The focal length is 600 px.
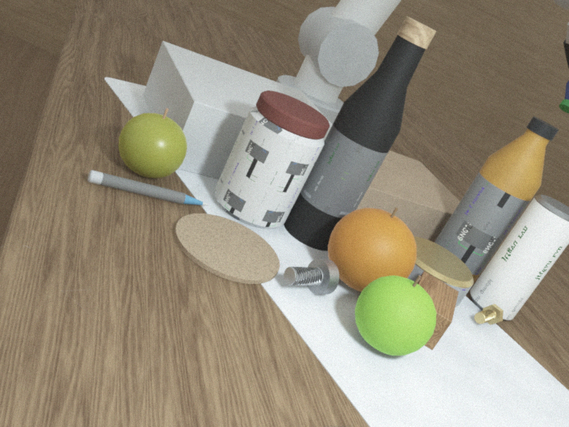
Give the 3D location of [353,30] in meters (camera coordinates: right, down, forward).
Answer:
(0.112, -0.297, 0.978)

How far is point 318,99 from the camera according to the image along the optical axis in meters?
1.04

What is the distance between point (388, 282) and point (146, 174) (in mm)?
245

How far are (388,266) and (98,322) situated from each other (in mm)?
254

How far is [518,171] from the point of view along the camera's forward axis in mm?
638

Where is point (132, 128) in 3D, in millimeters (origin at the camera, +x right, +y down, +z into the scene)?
(-138, -77, 548)

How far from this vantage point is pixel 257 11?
2832 millimetres

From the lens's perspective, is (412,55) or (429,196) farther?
(429,196)

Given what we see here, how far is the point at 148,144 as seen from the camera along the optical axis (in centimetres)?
54.2

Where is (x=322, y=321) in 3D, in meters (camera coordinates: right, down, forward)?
(0.031, 0.088, 0.490)

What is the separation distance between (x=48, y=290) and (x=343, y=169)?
29.0cm

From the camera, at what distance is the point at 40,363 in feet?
1.08

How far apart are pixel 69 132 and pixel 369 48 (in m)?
0.57

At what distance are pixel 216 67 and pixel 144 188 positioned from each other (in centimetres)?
26.4

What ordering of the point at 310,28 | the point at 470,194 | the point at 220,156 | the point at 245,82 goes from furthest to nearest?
1. the point at 310,28
2. the point at 245,82
3. the point at 470,194
4. the point at 220,156

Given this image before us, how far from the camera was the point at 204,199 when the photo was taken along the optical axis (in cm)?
58.9

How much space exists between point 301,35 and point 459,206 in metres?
0.51

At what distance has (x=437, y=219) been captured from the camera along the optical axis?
0.73m

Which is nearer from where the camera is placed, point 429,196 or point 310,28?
point 429,196

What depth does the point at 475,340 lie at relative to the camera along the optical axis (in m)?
0.58

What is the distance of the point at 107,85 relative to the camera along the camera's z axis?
2.464 feet

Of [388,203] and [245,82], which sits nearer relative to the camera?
[388,203]

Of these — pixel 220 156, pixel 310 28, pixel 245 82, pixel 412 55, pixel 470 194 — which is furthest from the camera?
pixel 310 28
